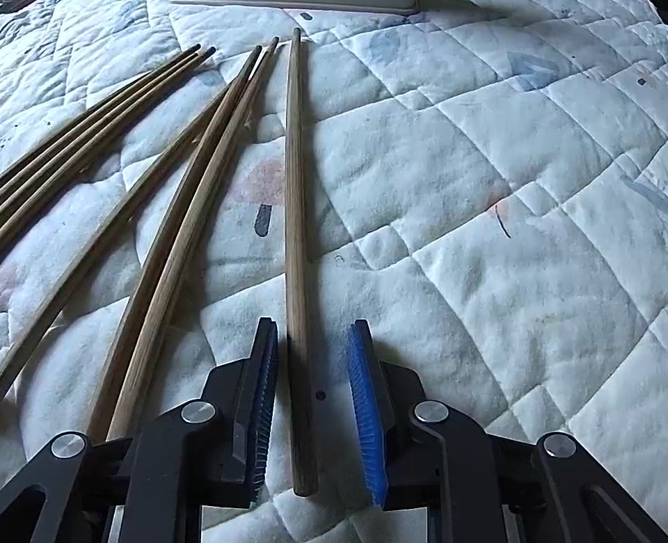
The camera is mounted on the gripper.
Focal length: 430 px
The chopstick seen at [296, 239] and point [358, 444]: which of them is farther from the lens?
The more distant is the chopstick seen at [296, 239].

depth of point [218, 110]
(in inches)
I'd estimate 7.1 inches.

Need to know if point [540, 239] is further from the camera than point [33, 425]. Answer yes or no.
Yes.

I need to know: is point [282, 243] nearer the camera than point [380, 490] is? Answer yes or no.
No.

